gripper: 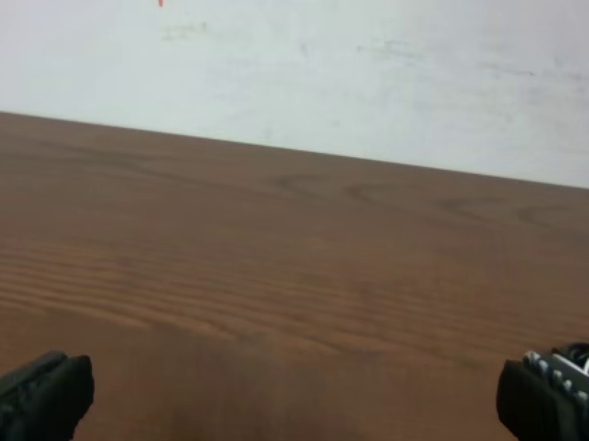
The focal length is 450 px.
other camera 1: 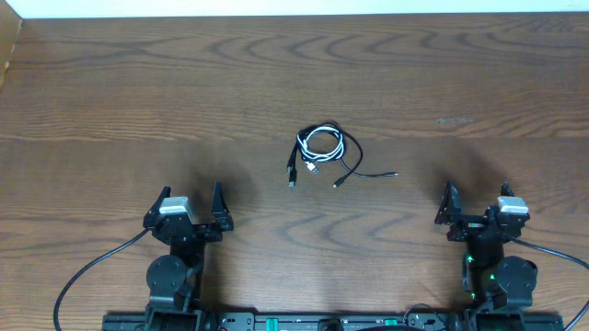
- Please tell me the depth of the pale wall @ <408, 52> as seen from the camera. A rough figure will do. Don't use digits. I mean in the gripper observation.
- Fifty-three centimetres.
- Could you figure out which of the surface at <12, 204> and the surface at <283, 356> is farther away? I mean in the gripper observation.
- The surface at <12, 204>.
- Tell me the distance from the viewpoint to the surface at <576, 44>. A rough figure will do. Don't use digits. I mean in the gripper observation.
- Fifty-one centimetres.
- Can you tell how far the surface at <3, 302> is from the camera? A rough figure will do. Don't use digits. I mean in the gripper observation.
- Thirty-two centimetres.
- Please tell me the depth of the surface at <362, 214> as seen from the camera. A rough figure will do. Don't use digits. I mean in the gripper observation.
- Forty-eight centimetres.
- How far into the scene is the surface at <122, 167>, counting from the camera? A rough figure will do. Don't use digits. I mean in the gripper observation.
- Fifty-one centimetres.
